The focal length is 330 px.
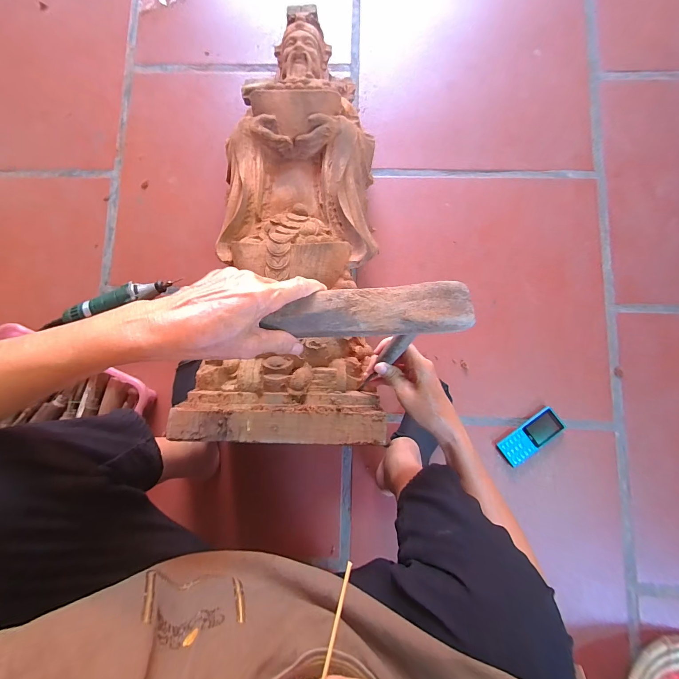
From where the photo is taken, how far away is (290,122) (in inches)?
21.45

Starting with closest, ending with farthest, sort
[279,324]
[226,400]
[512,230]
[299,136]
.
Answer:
[279,324] < [226,400] < [299,136] < [512,230]

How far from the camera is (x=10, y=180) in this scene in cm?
73.9

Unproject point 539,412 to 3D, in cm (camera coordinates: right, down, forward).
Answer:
(37.6, 13.8, 61.9)

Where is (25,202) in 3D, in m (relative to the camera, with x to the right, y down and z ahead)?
(-0.700, -0.306, 0.732)

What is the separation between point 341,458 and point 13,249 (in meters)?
0.843

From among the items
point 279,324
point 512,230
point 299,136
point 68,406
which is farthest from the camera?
point 512,230

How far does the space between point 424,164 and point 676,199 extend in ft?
1.783

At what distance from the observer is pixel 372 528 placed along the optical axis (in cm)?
61.7

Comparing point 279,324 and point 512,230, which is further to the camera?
point 512,230

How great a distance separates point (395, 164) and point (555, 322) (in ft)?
1.567

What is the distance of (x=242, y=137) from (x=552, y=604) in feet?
2.264

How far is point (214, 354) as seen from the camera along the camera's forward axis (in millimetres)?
254

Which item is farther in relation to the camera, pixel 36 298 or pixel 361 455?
pixel 36 298

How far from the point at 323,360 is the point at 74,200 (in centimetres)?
70.1

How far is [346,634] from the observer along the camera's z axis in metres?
0.223

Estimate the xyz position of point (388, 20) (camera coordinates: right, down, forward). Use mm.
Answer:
(112, -729, 750)

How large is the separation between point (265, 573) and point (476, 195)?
29.57 inches

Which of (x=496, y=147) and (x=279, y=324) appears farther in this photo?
(x=496, y=147)

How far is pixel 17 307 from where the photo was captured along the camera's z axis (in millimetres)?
697

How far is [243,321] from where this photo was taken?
0.848ft

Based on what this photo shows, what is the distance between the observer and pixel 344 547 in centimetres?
61.8

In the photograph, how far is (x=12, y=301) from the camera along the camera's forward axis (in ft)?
2.291
